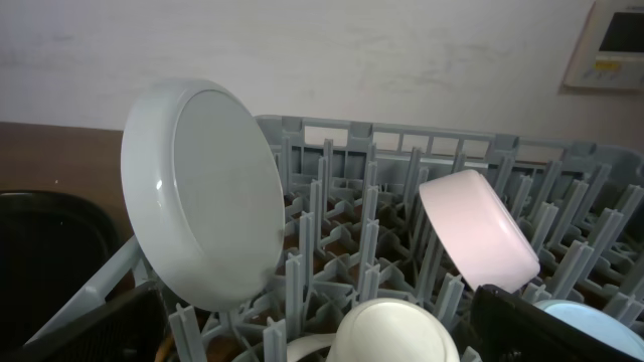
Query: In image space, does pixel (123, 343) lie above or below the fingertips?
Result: below
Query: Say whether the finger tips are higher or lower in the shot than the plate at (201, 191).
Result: lower
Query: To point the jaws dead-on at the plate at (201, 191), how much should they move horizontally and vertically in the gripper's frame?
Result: 7.8 cm left, 2.5 cm down
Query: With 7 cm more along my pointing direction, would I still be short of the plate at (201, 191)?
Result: yes
